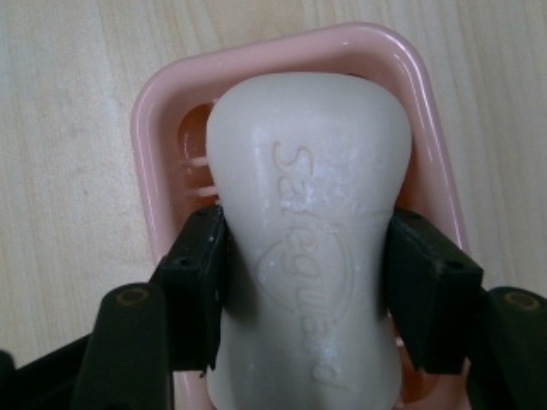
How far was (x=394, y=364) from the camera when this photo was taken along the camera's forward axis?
0.263ft

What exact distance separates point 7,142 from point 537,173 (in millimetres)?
193

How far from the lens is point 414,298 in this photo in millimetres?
75

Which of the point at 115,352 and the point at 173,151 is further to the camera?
the point at 173,151

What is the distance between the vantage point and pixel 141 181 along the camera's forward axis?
101 millimetres

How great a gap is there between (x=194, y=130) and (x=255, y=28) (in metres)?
0.049

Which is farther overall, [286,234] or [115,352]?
[286,234]

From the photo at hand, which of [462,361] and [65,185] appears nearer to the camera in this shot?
[462,361]

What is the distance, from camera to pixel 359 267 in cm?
7.6

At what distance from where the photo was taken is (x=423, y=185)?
0.342 feet

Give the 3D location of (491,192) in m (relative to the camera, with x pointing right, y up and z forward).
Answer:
(0.077, 0.005, 0.133)

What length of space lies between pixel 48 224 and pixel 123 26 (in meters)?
0.078

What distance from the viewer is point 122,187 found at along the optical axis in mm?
134

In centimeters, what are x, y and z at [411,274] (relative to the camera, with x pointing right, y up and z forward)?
(2.8, -1.4, 7.6)

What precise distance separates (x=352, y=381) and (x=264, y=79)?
69mm

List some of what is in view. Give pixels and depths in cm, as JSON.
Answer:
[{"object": "white soap bar", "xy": [306, 212], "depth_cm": 7.5}, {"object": "pink soap dish", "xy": [152, 110], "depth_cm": 10.0}]

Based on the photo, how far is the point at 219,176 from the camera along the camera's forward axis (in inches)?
3.23

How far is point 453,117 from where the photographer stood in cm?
13.3
